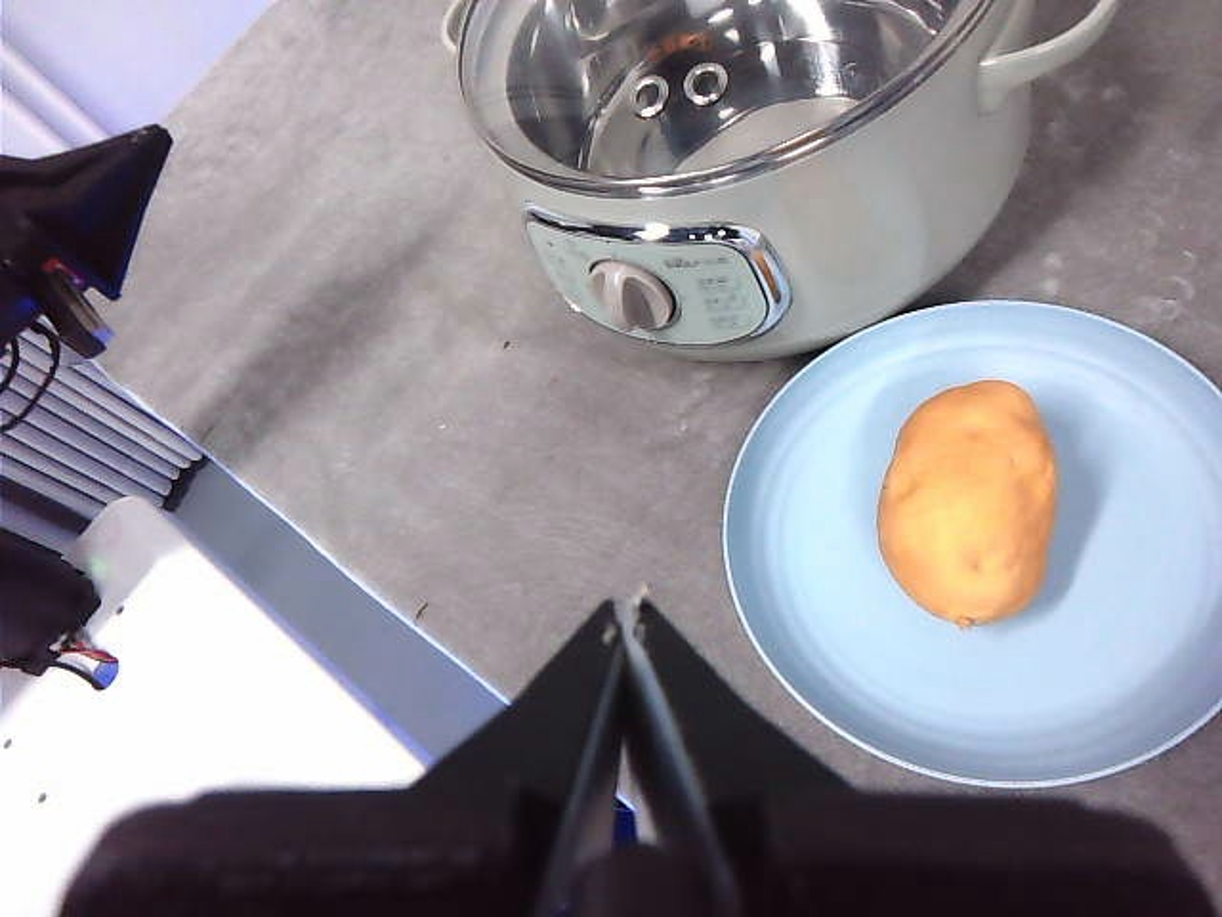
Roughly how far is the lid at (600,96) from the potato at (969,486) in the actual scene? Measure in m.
0.287 m
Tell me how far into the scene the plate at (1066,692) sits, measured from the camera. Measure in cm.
31.5 cm
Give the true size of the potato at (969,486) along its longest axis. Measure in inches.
3.5 in
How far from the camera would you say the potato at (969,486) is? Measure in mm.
305 mm
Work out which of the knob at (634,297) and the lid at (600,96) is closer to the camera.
the knob
